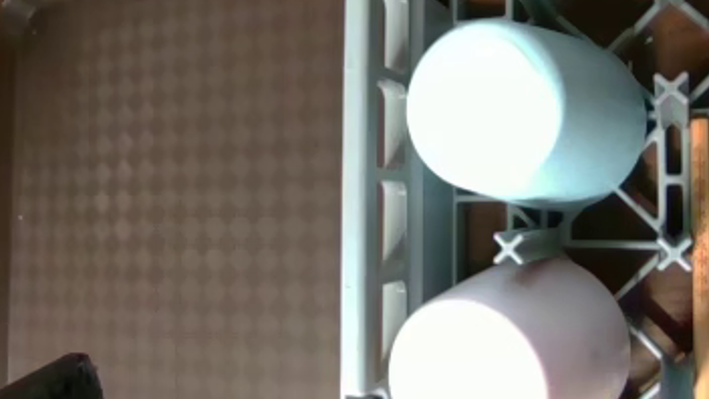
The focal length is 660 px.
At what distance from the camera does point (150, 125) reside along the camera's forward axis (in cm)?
41.4

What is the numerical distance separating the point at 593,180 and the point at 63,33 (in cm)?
37.0

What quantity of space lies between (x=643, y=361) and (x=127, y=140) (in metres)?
0.32

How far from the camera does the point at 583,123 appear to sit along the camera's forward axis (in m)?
0.21

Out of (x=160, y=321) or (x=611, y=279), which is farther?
(x=160, y=321)

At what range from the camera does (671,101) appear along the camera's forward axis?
20.5 cm

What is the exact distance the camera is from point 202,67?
39.7 centimetres

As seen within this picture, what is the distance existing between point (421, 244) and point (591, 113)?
9.1cm

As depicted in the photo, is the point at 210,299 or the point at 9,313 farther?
the point at 9,313

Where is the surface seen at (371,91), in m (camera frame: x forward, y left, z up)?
(0.242, -0.007, 0.040)

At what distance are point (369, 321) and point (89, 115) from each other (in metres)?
0.28

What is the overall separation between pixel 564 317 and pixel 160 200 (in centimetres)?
26.7

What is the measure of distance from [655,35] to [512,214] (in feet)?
0.34

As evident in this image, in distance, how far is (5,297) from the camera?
46.3 cm

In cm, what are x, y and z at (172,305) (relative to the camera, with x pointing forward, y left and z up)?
(40.1, 10.7, -6.2)

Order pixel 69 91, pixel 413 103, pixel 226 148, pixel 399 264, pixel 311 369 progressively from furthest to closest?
1. pixel 69 91
2. pixel 226 148
3. pixel 311 369
4. pixel 399 264
5. pixel 413 103

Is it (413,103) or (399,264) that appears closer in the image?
(413,103)

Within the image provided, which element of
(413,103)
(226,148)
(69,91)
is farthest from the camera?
(69,91)

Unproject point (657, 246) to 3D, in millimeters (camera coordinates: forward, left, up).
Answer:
(267, -128, -20)

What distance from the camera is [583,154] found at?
0.722ft

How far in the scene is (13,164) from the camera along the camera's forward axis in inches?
18.35

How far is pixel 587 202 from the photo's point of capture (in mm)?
264

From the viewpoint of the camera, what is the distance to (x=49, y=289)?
44.7cm
